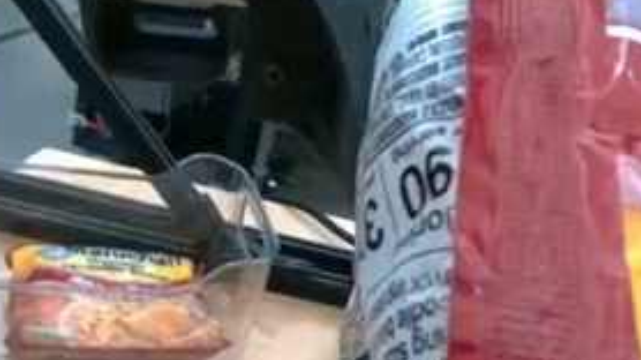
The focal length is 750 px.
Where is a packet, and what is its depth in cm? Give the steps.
Position in the image: (121, 315)
Edges: (10, 299), (203, 309)
Size in pixels = √((203 − 10)² + (309 − 299)²) = 193 px
True size ≈ 9.9 cm
Depth = focal length × true size ÷ size in pixels = 750 × 9.9 ÷ 193 = 38.5 cm
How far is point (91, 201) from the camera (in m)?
0.617
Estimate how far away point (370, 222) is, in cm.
8.2
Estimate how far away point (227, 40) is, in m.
0.196
